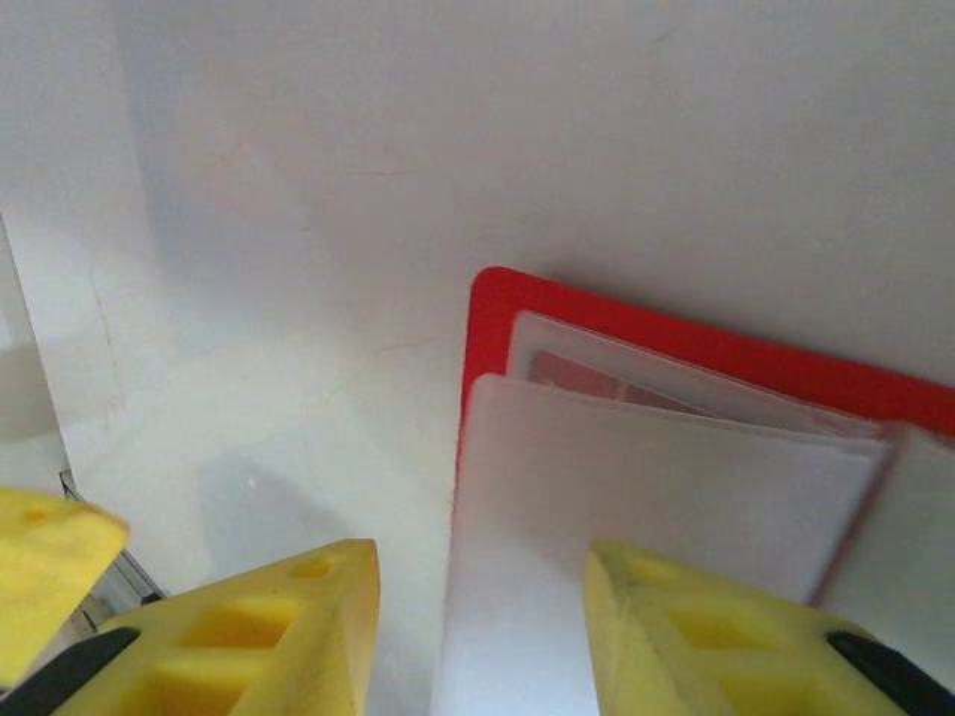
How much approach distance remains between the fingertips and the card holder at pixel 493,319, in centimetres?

about 5.2cm

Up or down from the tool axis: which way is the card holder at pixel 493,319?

up

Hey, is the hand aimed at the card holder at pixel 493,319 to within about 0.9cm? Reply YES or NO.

NO

